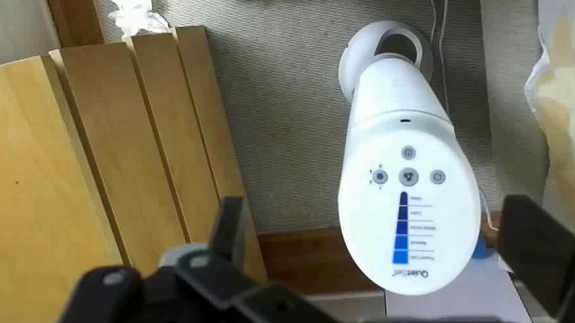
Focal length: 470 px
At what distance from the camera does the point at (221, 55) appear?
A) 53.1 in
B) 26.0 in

A)

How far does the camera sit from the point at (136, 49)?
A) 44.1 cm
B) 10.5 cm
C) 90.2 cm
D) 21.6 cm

C)

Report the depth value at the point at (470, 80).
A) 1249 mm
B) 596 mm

A)

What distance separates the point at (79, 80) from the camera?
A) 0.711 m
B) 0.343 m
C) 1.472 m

A)

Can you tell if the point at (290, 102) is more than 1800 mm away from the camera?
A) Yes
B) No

B)

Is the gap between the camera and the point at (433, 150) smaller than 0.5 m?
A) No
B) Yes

B)

